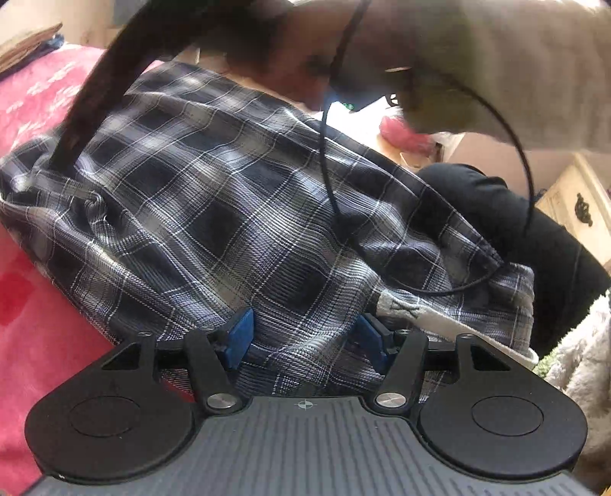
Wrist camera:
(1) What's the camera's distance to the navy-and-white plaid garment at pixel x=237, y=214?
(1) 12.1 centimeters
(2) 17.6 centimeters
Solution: (2)
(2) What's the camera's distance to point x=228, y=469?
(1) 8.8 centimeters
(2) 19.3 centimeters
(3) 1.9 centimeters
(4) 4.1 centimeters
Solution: (4)
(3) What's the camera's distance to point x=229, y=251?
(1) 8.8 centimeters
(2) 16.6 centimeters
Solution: (2)
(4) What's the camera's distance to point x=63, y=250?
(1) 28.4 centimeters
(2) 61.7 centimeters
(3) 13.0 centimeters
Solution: (3)
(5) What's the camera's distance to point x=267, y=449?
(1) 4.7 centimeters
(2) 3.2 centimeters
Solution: (1)
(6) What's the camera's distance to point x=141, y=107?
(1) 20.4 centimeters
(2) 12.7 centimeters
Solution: (1)
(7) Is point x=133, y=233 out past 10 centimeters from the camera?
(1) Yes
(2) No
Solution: (1)
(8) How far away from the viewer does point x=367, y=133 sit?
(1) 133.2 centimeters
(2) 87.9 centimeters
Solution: (1)
